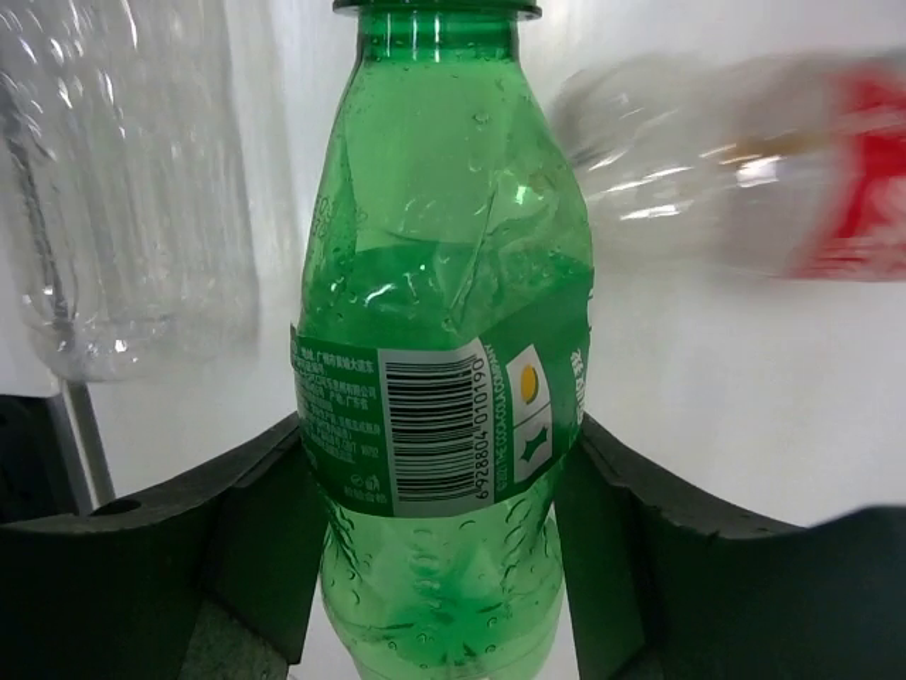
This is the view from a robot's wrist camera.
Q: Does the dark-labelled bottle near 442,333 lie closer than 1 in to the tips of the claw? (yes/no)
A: No.
